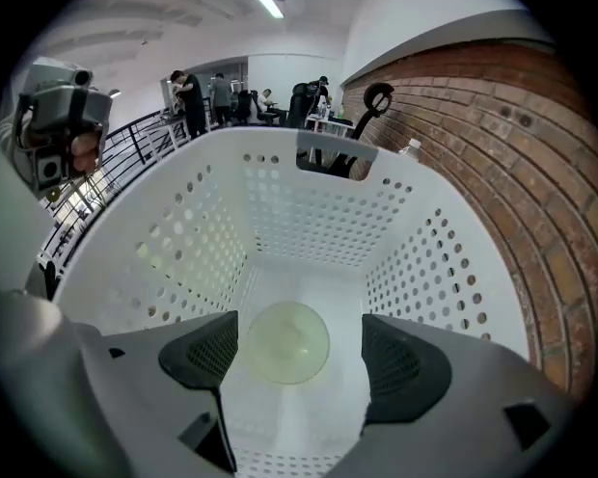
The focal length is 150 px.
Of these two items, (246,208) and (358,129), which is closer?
(246,208)

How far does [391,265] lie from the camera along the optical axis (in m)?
0.187

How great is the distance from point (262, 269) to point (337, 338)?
17.7cm

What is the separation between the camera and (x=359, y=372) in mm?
172

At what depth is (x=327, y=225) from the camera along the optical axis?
0.199 metres

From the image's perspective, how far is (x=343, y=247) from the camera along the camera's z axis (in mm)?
228

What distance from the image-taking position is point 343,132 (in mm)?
1530

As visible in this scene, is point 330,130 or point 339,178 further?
point 330,130

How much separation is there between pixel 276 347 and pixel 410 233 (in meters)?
0.242

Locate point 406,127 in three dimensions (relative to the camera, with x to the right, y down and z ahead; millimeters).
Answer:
(577, -600, 571)

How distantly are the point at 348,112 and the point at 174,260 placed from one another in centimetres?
265.9

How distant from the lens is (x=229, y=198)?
0.162m

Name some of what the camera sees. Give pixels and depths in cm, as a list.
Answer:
- white basket (314,222): 19.8 cm

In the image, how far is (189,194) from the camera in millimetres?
108

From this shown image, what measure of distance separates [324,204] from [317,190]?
0.021 meters

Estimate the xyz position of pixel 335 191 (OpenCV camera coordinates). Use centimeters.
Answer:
(4.1, -5.5, 16.0)

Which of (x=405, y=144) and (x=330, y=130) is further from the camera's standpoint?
(x=330, y=130)

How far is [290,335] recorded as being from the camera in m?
0.194
